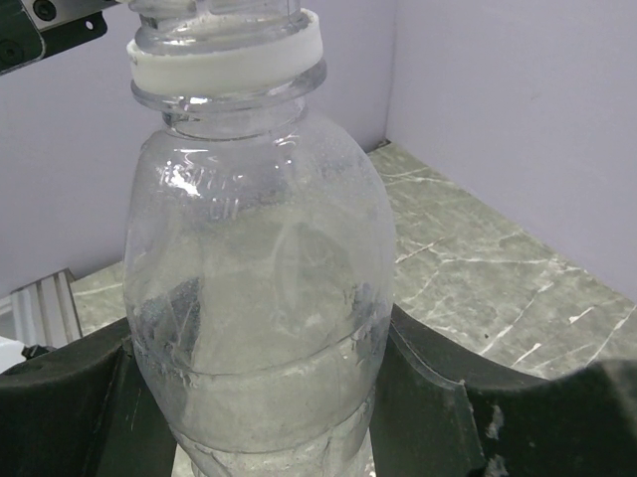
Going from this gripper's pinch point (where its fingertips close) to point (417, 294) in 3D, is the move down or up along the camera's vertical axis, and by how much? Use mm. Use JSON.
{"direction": "down", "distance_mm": 68}

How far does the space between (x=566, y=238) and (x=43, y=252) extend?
33.55 inches

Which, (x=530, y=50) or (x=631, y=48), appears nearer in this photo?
(x=631, y=48)

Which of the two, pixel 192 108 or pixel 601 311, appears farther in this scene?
pixel 601 311

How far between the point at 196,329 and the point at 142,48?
4.6 centimetres

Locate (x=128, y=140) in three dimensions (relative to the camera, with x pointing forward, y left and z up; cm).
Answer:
(66.9, 30.3, 15.6)

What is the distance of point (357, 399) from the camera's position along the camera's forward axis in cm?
8.9

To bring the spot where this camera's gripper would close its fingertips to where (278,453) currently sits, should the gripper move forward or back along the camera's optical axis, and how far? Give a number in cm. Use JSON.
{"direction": "back", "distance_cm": 6.5}

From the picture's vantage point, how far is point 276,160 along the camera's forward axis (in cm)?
7.5

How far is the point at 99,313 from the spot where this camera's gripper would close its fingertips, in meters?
0.63

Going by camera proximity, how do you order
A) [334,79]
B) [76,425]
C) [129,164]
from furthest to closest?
[334,79] → [129,164] → [76,425]

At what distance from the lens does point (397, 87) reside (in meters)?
0.90

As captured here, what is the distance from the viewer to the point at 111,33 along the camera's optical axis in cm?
57.2

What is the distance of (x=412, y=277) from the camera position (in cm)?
69.2

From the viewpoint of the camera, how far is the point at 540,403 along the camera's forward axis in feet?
0.14

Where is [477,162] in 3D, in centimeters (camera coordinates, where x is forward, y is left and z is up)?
(79.3, -28.4, 13.7)

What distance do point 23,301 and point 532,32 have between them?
2.914 ft

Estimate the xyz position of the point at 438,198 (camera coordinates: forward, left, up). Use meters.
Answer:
(0.824, -0.223, 0.076)

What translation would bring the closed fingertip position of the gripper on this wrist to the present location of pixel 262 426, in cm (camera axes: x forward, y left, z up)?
(-7.1, -0.4, -1.6)

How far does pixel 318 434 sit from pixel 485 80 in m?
0.74

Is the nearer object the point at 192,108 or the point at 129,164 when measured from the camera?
the point at 192,108

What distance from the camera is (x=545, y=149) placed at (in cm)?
66.6

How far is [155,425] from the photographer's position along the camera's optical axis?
0.327 ft

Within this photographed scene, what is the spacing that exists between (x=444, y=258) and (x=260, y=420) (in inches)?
26.53

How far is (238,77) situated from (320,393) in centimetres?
5.7

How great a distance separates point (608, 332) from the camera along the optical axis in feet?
1.99

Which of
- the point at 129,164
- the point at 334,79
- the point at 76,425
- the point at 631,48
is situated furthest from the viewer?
the point at 334,79
